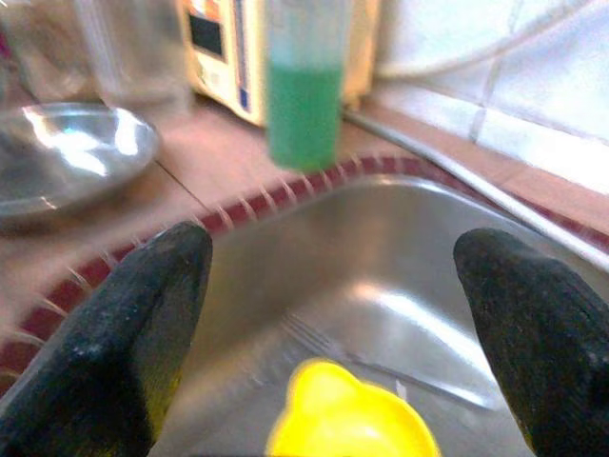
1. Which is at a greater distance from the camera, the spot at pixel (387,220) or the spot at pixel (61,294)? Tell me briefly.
The farther one is the spot at pixel (387,220).
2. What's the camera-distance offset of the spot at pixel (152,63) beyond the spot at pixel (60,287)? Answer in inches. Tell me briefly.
Just about 5.9 inches.
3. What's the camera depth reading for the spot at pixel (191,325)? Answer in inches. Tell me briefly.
3.5 inches.
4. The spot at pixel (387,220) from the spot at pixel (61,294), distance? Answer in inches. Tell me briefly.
It comes to 9.9 inches.
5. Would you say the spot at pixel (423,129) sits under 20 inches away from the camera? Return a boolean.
true
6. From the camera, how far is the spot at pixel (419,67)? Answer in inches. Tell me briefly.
15.3 inches or so.
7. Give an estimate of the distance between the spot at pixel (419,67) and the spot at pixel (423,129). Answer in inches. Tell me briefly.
Best guess: 2.5 inches.
